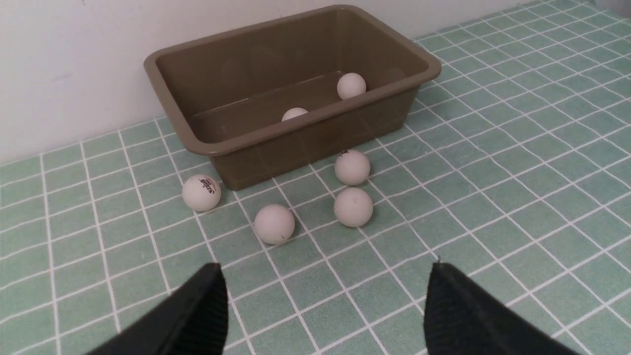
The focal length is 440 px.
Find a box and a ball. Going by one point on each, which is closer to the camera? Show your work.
Box: pixel (233, 77), depth: about 61.7 cm
Ball: pixel (353, 201), depth: about 43.9 cm
Comparison: 43.9 < 61.7
Closer to the camera: ball
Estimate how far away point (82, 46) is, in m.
0.530
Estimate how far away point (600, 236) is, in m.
0.448
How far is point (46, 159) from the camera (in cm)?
55.0
